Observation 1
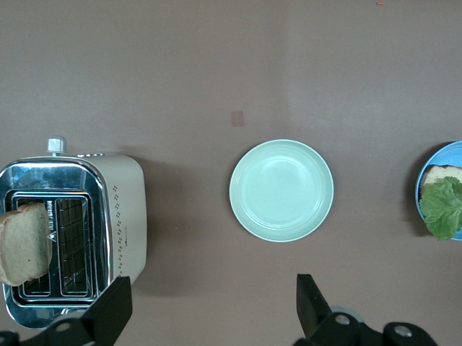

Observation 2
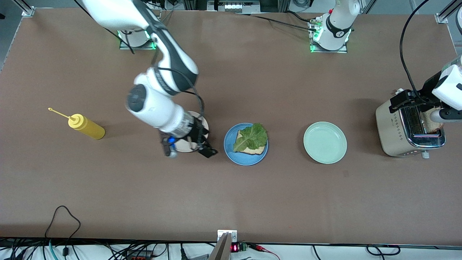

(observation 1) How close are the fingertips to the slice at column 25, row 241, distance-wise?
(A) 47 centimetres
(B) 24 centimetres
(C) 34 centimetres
(C)
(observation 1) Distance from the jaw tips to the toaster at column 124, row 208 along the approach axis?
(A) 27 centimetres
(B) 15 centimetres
(A)
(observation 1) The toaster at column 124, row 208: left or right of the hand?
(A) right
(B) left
(B)
